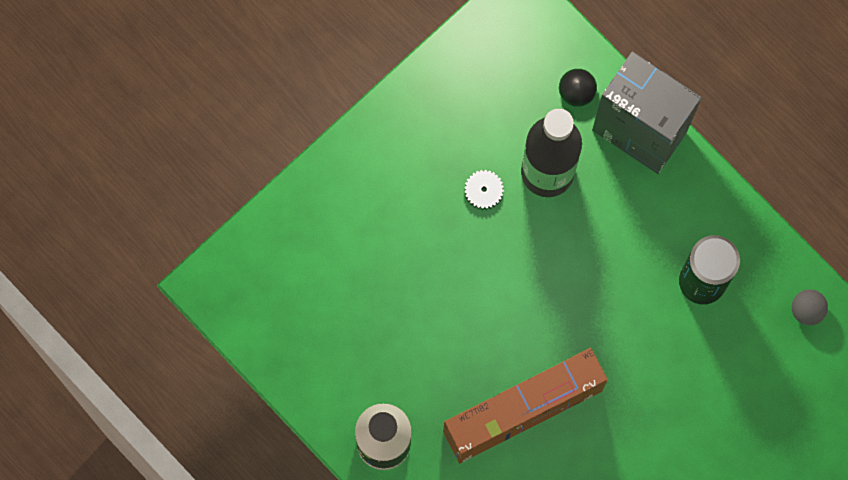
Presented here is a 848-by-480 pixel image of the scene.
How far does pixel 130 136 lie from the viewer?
3.801 meters

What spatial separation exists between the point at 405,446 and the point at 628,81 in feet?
1.486

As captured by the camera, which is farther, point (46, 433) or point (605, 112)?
point (46, 433)

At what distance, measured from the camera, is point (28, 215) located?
12.400 feet

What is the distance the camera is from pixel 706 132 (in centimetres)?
380.7

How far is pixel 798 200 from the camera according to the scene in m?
3.790

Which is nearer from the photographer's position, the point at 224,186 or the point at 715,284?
the point at 715,284

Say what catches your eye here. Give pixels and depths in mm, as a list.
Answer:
- ball [577,87]: 3151 mm

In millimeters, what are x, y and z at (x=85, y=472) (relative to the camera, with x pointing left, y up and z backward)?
(441, -303, -3715)

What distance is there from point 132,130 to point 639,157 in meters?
0.900

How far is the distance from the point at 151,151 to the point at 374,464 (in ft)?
2.837

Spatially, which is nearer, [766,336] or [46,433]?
[766,336]

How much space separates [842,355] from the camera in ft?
10.296

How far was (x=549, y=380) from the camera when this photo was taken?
3.039 m

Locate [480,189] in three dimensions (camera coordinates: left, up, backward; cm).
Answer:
(-6.3, 5.6, -315.8)

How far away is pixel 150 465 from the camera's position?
2532 mm

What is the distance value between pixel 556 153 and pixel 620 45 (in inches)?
33.47

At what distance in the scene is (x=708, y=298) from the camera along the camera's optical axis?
310.5 centimetres
